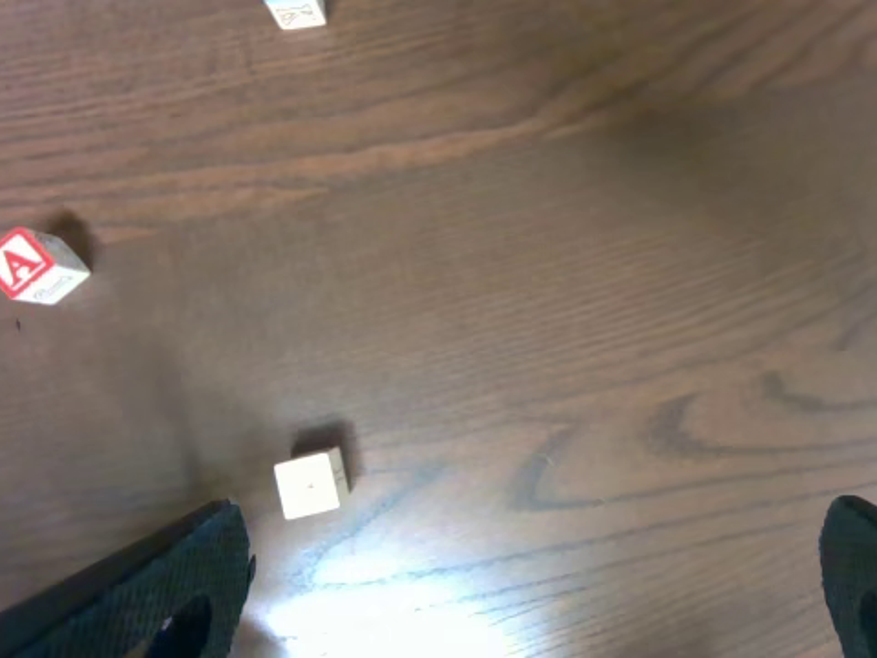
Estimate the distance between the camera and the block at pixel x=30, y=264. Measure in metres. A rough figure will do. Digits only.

0.32

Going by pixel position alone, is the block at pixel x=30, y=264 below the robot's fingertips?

no

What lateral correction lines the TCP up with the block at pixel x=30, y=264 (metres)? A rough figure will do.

left 0.27

